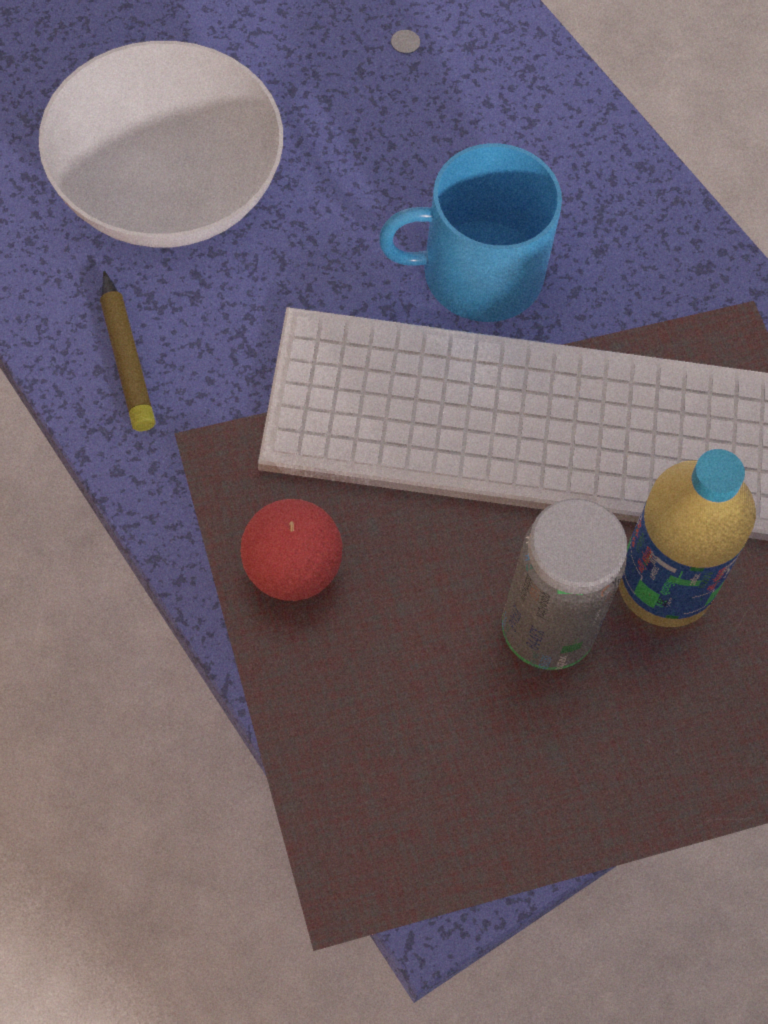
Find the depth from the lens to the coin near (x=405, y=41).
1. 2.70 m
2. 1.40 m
2
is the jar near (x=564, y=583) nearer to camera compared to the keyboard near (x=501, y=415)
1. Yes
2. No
1
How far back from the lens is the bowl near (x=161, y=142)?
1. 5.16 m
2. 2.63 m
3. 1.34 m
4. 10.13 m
3
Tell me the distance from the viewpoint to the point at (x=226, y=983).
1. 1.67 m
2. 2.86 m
1
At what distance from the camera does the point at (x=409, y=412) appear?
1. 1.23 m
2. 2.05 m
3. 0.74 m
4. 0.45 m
1
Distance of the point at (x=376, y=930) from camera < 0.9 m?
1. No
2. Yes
1
